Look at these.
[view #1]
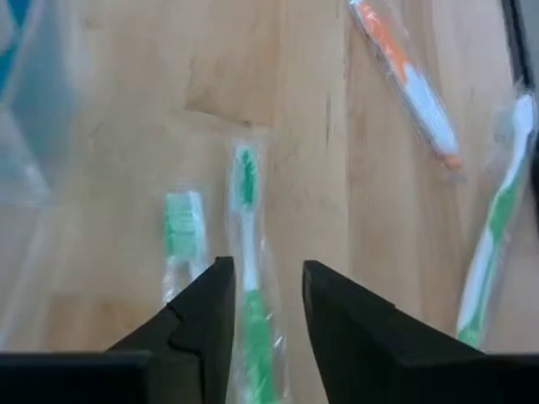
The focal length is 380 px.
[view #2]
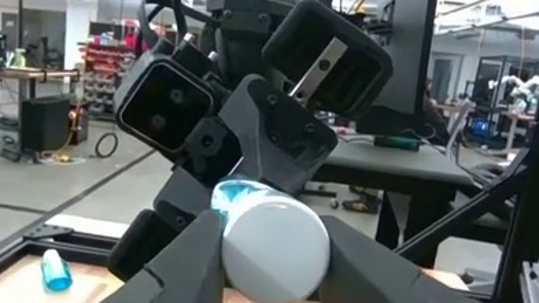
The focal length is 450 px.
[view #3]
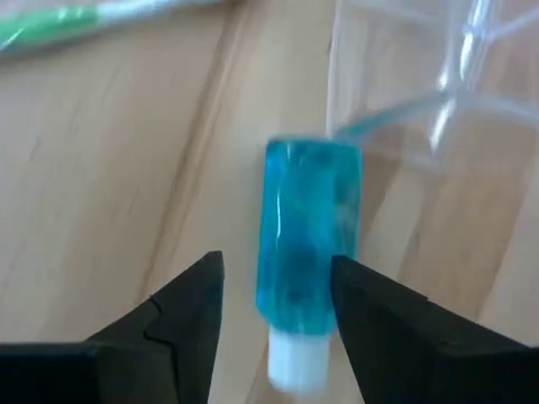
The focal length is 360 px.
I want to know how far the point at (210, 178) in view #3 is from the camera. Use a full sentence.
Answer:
From where the picture was taken, the point at (210, 178) in view #3 is about 0.140 m away.
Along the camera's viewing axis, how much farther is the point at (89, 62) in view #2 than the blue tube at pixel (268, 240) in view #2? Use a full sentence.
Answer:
The depth gap between the blue tube at pixel (268, 240) in view #2 and the farther point at (89, 62) in view #2 is 4.822 m.
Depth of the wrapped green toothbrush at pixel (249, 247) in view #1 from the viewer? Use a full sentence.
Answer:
By my estimate, the wrapped green toothbrush at pixel (249, 247) in view #1 is 0.179 m from the camera.
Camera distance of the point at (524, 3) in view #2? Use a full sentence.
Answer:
Measured from the camera, the point at (524, 3) in view #2 is 4.568 m away.
